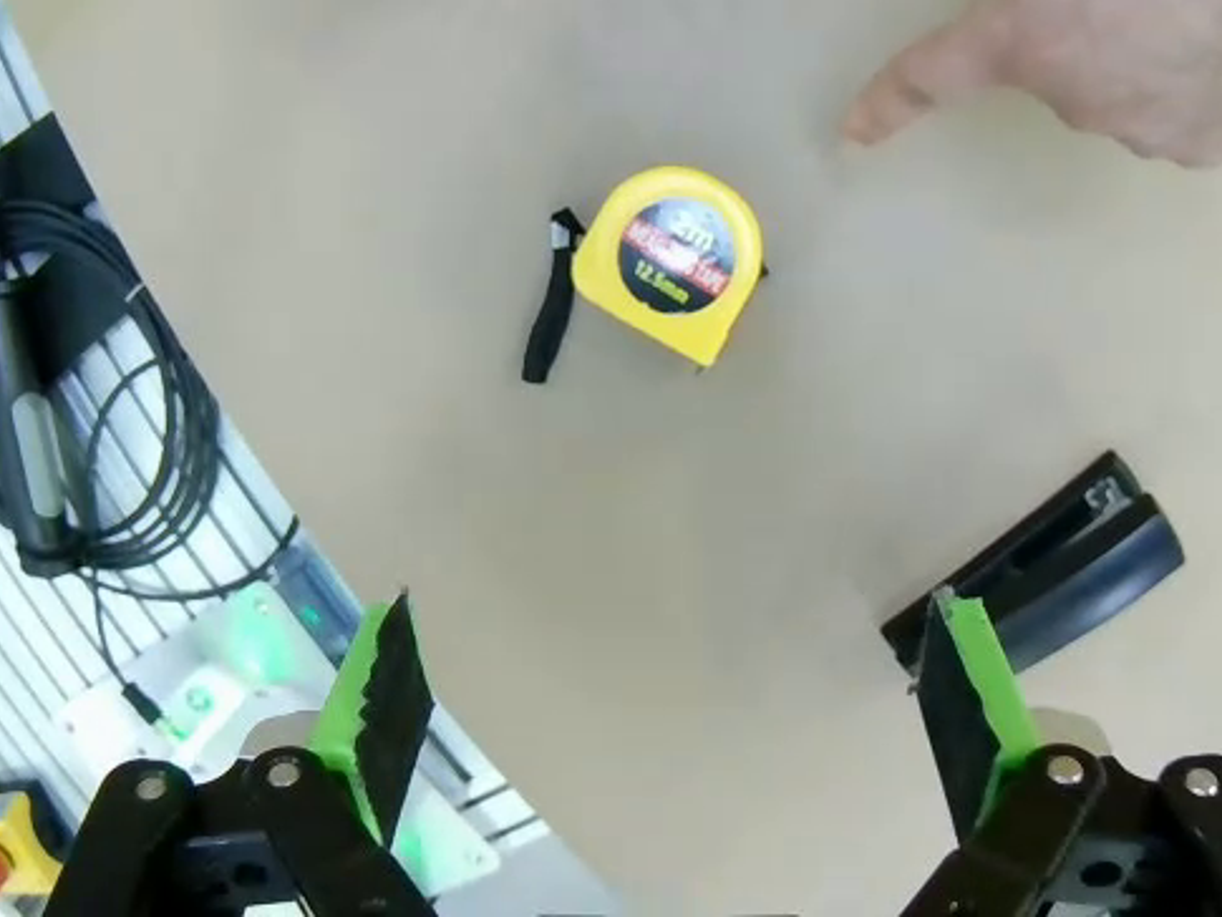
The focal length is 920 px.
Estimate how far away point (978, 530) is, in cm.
34.2
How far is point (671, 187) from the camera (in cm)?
30.0
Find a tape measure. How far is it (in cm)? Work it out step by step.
Location: (671, 250)
Opposite edges: (554, 278), (762, 259)
Size in pixels = sqrt((762 - 554)^2 + (278 - 259)^2) = 209 px
Real size: about 7.4 cm
Depth = focal length * real size / size in pixels = 920 * 7.4 / 209 = 32.6 cm
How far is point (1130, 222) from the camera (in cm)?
32.4
